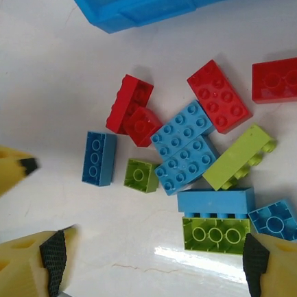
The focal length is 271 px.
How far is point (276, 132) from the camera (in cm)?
23.8
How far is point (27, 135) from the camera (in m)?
0.439
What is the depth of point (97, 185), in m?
0.320
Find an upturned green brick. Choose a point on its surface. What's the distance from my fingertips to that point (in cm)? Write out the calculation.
Where the fingertips would meet: pixel (154, 244), depth ≈ 9.4 cm
Upturned green brick: pixel (215, 235), depth ≈ 24.5 cm
Ahead = object depth - fingertip depth = 24.5 - 9.4 = 15.1 cm
Right of the fingertips ≈ 5.8 cm
Down from the fingertips ≈ 4.6 cm
Straight-line distance = √(ahead² + right² + down²) = √(15.1² + 5.8² + 4.6²) = 16.8 cm
